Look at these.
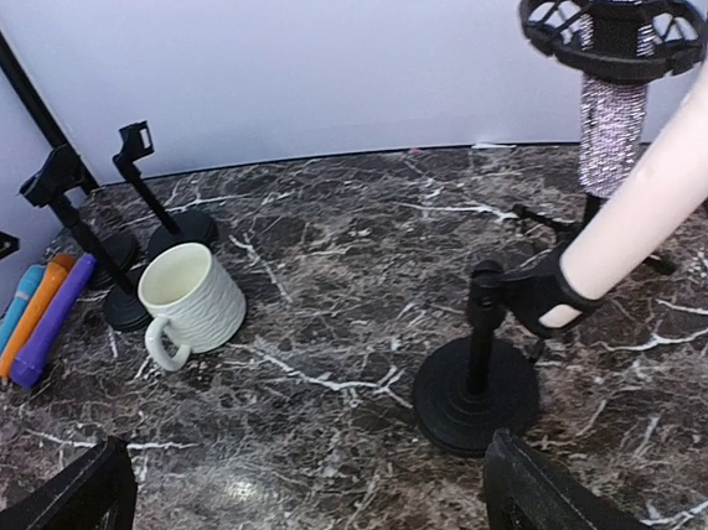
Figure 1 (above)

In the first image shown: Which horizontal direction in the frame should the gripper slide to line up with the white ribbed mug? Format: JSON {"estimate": "left"}
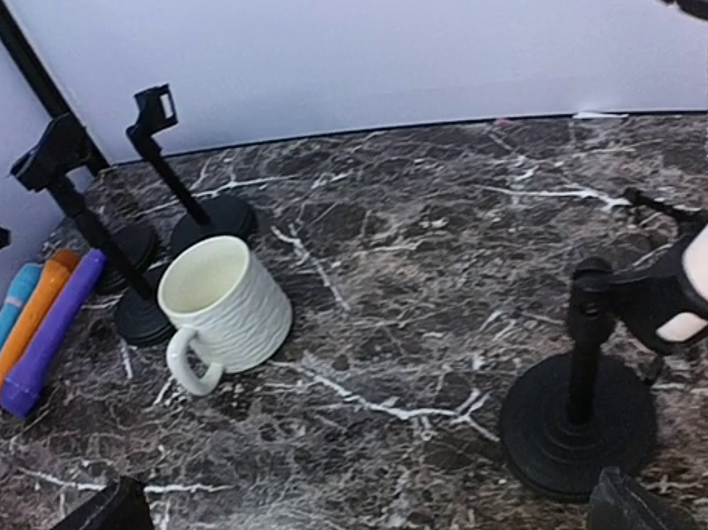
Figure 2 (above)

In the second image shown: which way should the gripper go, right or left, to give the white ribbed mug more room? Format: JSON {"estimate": "right"}
